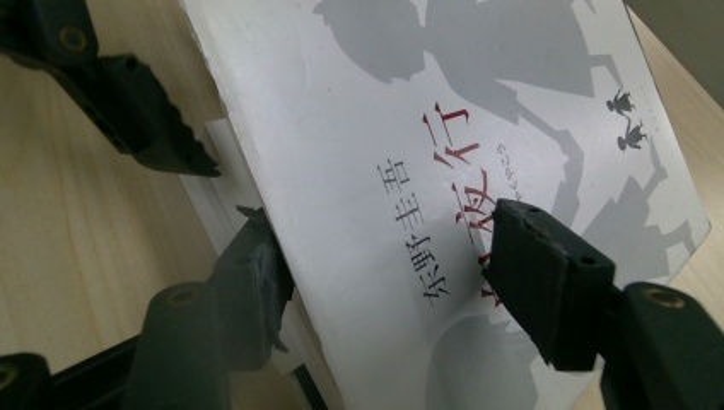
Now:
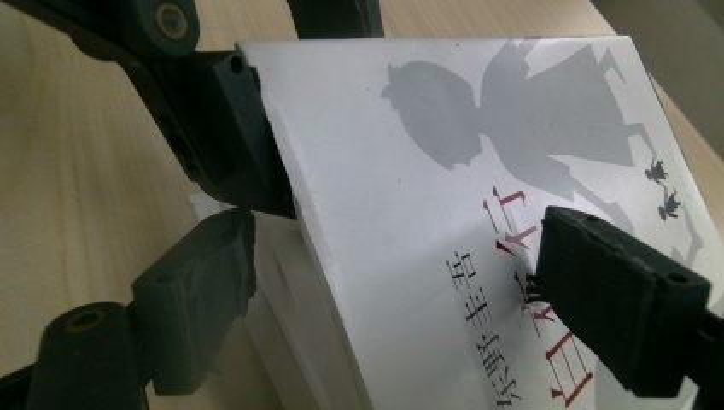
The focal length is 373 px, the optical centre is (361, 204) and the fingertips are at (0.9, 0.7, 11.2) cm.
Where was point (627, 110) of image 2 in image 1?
[594, 40]
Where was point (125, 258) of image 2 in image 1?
[123, 228]
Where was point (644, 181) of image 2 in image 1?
[604, 112]
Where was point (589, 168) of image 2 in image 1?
[540, 95]
